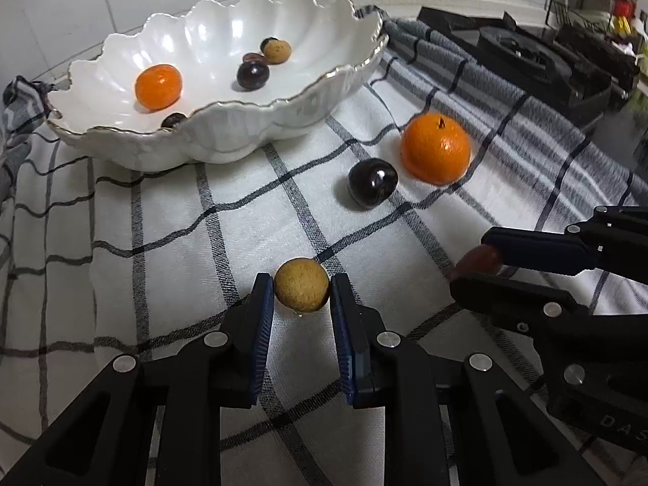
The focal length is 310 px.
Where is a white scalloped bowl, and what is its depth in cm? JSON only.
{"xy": [230, 135], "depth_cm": 14.5}
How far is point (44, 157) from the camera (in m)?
0.231
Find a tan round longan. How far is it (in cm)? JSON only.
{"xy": [301, 284], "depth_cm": 11.2}
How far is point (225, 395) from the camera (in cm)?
6.6
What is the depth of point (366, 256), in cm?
15.4
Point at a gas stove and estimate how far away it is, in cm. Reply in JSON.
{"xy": [529, 60], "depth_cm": 21.9}
